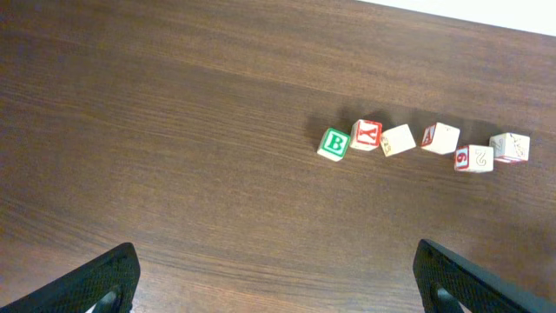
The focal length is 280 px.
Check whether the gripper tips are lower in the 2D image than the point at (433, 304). No.
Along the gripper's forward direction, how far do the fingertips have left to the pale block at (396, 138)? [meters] 0.256 m.
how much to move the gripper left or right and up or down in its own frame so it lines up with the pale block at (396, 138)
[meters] Right 0.147 m / down 0.061 m.
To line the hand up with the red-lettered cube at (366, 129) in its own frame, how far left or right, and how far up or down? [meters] Right 0.109 m / down 0.052 m.
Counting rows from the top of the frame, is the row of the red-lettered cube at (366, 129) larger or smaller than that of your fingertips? Smaller.
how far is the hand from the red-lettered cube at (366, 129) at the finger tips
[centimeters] 28.7 cm.
